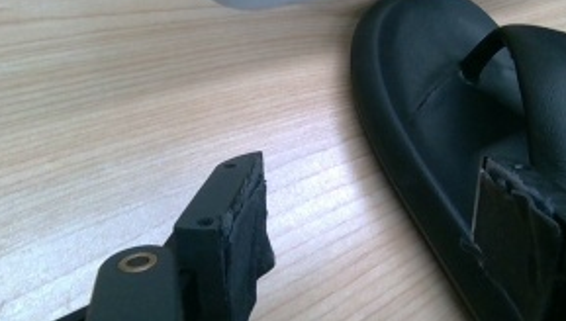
Of the pair pixel (484,208) and pixel (312,179), the one farther out is pixel (312,179).
Pixel (279,134) has a depth from the camera of 18.4 centimetres.
As for pixel (410,79) and pixel (169,226), the farther away is pixel (410,79).
Pixel (535,163) lies at roughly 15.3 centimetres from the camera.
